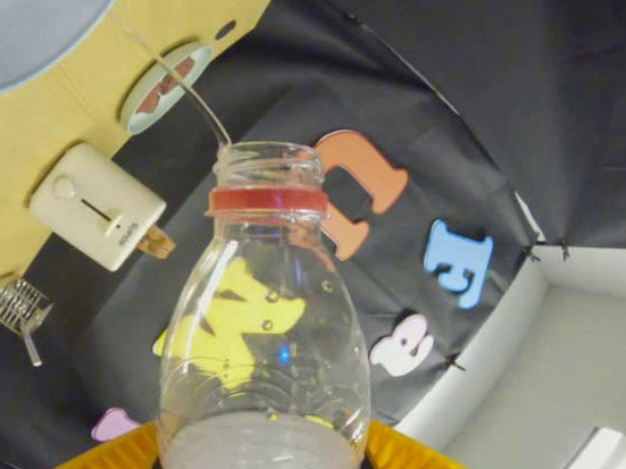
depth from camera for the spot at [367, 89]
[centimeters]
About 95.9 centimeters
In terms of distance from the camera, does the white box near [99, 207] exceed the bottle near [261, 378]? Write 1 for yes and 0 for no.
1
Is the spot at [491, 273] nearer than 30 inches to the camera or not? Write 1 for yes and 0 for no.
0
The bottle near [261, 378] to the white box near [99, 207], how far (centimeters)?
About 44.4 centimeters
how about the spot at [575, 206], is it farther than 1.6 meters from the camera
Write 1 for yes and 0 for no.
0
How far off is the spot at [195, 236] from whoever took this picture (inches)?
About 32.2 inches
